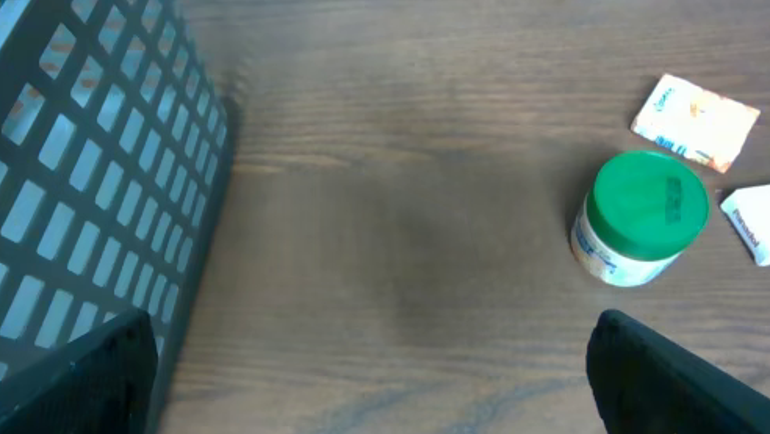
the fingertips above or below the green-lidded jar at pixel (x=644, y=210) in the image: below
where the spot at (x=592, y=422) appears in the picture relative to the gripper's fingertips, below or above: below
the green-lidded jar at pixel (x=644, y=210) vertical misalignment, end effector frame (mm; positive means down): +92
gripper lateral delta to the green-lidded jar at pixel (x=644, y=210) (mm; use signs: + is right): +167
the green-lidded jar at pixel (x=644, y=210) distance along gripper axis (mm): 191
